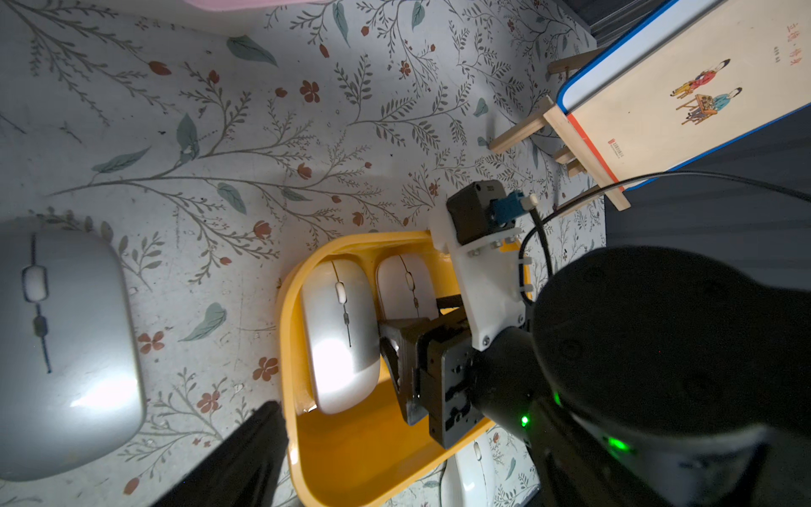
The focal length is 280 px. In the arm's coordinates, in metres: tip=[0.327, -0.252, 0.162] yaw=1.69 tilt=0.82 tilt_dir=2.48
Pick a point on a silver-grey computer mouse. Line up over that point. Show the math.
Silver-grey computer mouse: pixel (72, 391)
Going straight down, the gripper lands at: (294, 344)
Offset right in the picture ≈ -0.102 m
Offset up in the picture ≈ -0.008 m
Picture right, in the arm's axes = (cos(yaw), sin(yaw)) = (cos(1.69), sin(1.69)) = (-0.119, 0.993)
Picture up, in the arm's axes = (-sin(yaw), cos(yaw)) = (-0.993, -0.119)
Move = offset right × picture right + offset up × picture up = -0.102 × (-0.119, 0.993) + (-0.008) × (-0.993, -0.119) = (0.020, -0.100) m
Goal = tip + move = (0.327, -0.252) + (0.020, -0.100) = (0.347, -0.352) m
Distance to move = √(0.020² + (-0.100)²) = 0.102 m
Lined up to begin with (within 0.02 m)? 0.102 ≥ 0.02, so no
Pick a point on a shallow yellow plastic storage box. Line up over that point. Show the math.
Shallow yellow plastic storage box: pixel (359, 455)
Going straight down, the gripper lands at: (294, 344)
Offset right in the picture ≈ 0.046 m
Offset up in the picture ≈ -0.080 m
Picture right, in the arm's axes = (cos(yaw), sin(yaw)) = (cos(1.69), sin(1.69)) = (-0.119, 0.993)
Picture up, in the arm's axes = (-sin(yaw), cos(yaw)) = (-0.993, -0.119)
Move = offset right × picture right + offset up × picture up = 0.046 × (-0.119, 0.993) + (-0.080) × (-0.993, -0.119) = (0.074, 0.055) m
Goal = tip + move = (0.327, -0.252) + (0.074, 0.055) = (0.401, -0.197) m
Distance to move = √(0.074² + 0.055²) = 0.092 m
Lined up to begin with (within 0.02 m)? 0.092 ≥ 0.02, so no
